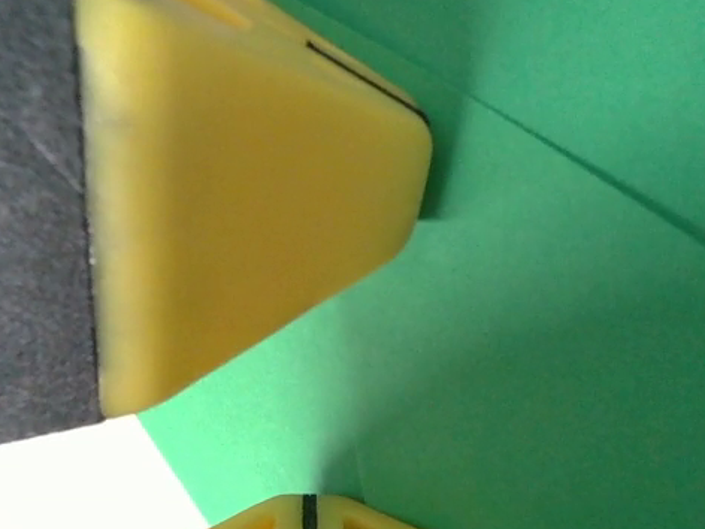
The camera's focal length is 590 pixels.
**Question:** How far into the scene is pixel (320, 21), counting from the camera?
**Answer:** ~78mm

**Question:** How far into the scene is pixel (389, 371), counting from the camera?
**Answer:** ~79mm

**Question:** How far into the scene is pixel (363, 383), counting from the camera?
**Answer:** ~83mm

**Question:** How far into the scene is pixel (433, 232), counting from the camera?
**Answer:** ~72mm

**Question:** How far into the scene is pixel (418, 157), counting from the camera?
**Answer:** ~65mm

**Question:** How far into the scene is pixel (457, 133), counting from the camera?
**Answer:** ~68mm

**Question:** From this vantage point, how far off is pixel (290, 425)?
**Answer:** ~94mm

